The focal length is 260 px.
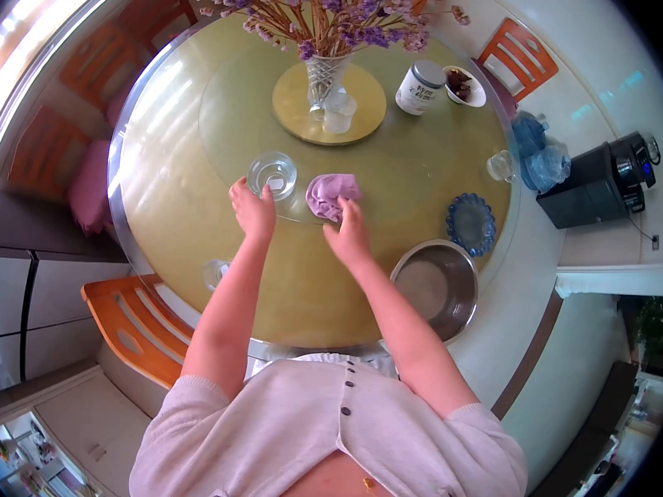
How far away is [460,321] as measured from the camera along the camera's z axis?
0.558 metres

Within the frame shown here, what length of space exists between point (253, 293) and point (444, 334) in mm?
467

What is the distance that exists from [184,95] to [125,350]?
1932mm

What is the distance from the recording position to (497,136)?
2.366 ft

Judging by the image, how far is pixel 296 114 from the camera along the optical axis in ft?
2.016

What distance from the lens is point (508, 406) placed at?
4.295 ft

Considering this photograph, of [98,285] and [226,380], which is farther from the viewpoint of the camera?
[98,285]

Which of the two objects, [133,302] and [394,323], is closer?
[394,323]

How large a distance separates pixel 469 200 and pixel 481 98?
0.395 metres

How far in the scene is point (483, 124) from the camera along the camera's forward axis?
0.723 metres

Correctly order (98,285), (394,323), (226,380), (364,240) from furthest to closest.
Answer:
(98,285)
(364,240)
(394,323)
(226,380)

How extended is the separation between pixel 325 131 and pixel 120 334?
0.786 m

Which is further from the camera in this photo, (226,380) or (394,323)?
(394,323)

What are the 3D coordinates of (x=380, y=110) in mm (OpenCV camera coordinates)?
(149, -397, 650)

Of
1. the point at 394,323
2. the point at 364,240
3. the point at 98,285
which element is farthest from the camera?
the point at 98,285

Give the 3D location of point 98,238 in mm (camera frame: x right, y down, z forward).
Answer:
(-1236, -59, 940)

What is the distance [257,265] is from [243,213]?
11.1cm

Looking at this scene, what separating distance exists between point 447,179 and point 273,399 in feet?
2.334

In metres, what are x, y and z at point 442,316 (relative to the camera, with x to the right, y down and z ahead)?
(0.273, 0.162, 0.563)

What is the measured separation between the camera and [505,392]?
4.499ft

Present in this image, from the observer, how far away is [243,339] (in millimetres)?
340

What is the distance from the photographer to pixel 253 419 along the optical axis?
0.697 feet

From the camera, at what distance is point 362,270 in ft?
1.431
